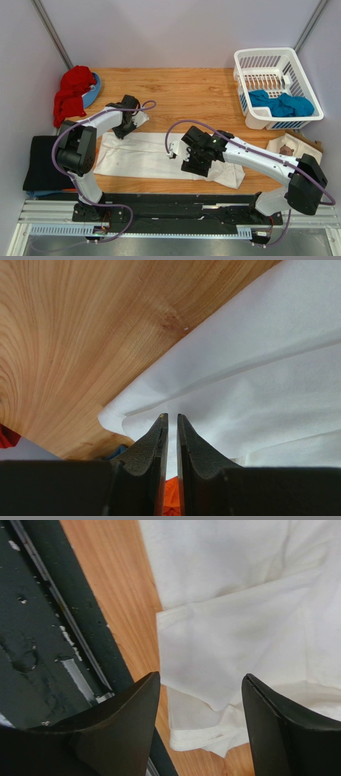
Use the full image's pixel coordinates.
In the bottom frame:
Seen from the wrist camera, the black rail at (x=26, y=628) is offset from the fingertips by 15.8 centimetres to the left.
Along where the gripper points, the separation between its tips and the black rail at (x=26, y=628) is 6.6 centimetres.
